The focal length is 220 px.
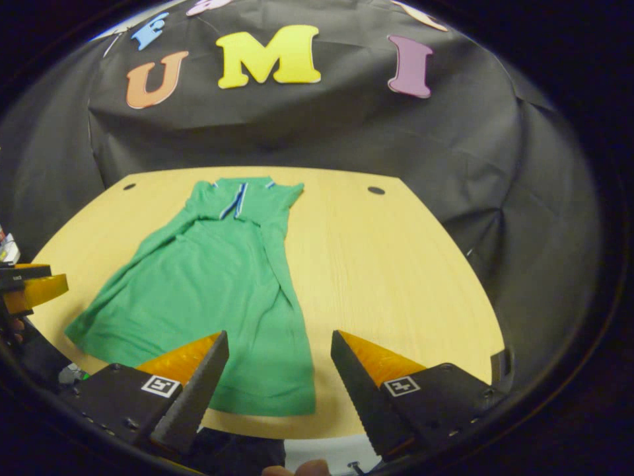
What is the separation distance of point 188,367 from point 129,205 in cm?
59.5

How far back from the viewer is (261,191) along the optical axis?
49.9 centimetres

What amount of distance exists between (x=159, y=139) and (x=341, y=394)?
3.262ft

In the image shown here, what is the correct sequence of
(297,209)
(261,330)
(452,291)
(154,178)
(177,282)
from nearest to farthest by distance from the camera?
(261,330) → (177,282) → (452,291) → (297,209) → (154,178)

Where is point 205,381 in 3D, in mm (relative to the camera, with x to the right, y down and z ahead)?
(-55, 87, 76)

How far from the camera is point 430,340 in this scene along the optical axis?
24.5 centimetres

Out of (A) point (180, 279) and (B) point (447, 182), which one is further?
(B) point (447, 182)

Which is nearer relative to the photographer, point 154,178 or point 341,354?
point 341,354

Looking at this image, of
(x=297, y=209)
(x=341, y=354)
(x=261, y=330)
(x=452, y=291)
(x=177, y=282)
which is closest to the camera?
(x=341, y=354)

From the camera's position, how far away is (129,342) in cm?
15.8

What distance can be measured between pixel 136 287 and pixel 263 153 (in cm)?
62.6

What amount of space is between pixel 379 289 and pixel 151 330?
0.340 m

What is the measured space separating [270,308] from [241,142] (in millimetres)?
646

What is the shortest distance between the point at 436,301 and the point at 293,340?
24.9 cm

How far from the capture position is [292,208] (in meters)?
0.470

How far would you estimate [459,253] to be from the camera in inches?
16.44

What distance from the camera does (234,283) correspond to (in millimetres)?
282

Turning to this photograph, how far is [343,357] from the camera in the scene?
0.121 meters

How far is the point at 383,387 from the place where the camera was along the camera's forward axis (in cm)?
6.9

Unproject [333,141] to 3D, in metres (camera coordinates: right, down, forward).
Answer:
(0.068, -0.367, 0.646)

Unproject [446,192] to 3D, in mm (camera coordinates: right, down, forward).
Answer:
(473, -184, 636)

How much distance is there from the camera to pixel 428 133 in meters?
0.575
